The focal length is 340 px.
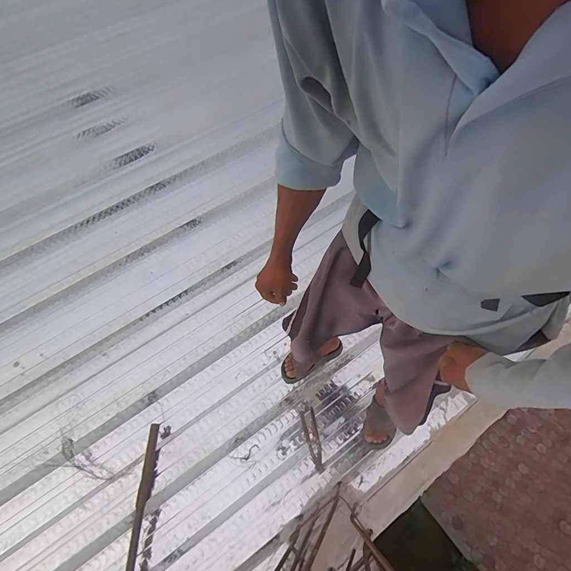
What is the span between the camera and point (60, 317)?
1.623m

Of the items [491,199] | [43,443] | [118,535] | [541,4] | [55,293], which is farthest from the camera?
[55,293]

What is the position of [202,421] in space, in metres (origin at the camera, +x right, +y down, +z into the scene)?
(-0.316, 0.525, 1.268)

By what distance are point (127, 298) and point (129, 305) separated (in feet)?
0.141

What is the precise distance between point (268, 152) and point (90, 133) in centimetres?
123.7

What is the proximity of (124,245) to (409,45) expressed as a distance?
1773mm

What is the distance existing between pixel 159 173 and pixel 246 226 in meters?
0.686

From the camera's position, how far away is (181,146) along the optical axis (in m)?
2.066

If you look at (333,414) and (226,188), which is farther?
(226,188)

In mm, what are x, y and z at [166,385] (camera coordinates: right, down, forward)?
(-492, 414, 1380)

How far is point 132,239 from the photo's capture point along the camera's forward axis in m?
1.743

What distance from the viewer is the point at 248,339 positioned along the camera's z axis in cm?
145.1

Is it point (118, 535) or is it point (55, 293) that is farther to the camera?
point (55, 293)

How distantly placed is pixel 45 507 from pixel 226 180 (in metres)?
1.647

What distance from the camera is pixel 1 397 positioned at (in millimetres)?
1475

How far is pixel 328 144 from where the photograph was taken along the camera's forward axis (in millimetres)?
412

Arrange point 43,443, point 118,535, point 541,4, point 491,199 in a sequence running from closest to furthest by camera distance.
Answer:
point 541,4 → point 491,199 → point 118,535 → point 43,443

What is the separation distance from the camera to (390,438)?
1187 mm

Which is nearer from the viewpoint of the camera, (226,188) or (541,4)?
(541,4)

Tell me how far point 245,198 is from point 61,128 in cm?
150.1

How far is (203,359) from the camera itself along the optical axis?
1405mm

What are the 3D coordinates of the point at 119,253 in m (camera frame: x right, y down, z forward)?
(-0.829, -0.156, 1.715)

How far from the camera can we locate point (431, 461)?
118.1 centimetres
